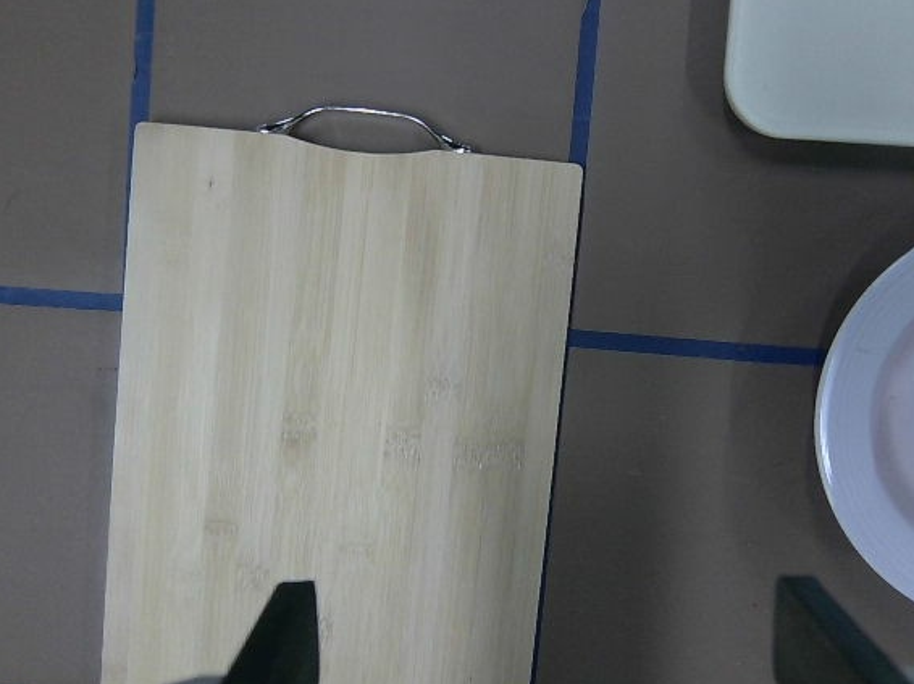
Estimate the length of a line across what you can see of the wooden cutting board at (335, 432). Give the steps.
Actual span ≈ 23.9 cm
Edge pixels: (117, 417), (552, 447)
Span in pixels = √((552 − 117)² + (447 − 417)²) = 436 px
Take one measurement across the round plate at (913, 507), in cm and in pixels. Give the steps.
Actual span ≈ 17.9 cm
Edge pixels: (904, 257), (904, 592)
Span in pixels = 592 − 257 = 335 px
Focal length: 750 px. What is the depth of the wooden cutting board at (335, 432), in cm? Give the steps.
Depth = focal length × actual span ÷ span in pixels = 750 × 23.9 ÷ 436 = 41.1 cm
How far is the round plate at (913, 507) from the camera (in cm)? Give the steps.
Depth = focal length × actual span ÷ span in pixels = 750 × 17.9 ÷ 335 = 40.1 cm
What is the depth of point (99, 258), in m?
0.41
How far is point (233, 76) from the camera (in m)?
0.40
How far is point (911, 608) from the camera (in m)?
0.42
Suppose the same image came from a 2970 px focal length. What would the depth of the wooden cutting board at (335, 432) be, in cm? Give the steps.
Depth = focal length × actual span ÷ span in pixels = 2970 × 23.9 ÷ 436 = 162.8 cm
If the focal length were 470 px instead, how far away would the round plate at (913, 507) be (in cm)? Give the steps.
Depth = focal length × actual span ÷ span in pixels = 470 × 17.9 ÷ 335 = 25.1 cm
